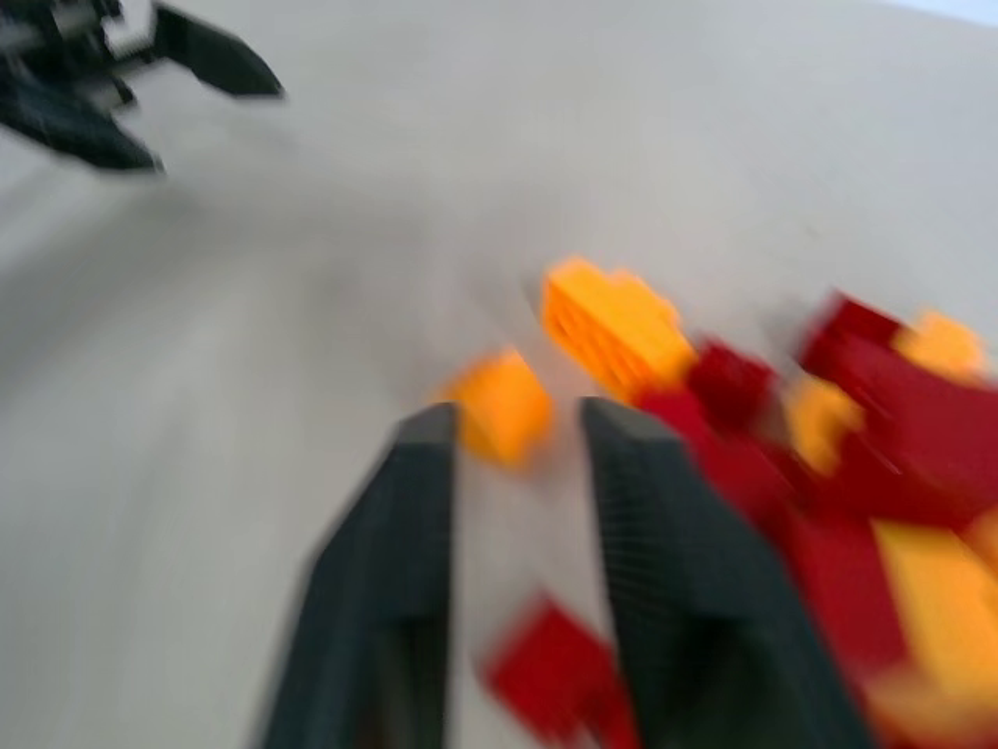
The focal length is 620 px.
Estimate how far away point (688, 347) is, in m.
0.202
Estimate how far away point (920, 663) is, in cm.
12.6
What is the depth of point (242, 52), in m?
0.260
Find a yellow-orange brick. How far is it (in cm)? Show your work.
Location: (501, 397)
Opposite edges: (470, 368), (530, 452)
Apparent size = √((530 − 470)² + (452 − 368)²) = 103 px
Real size ≈ 3.4 cm
Depth = focal length × real size ÷ apparent size = 620 × 3.4 ÷ 103 = 20.5 cm
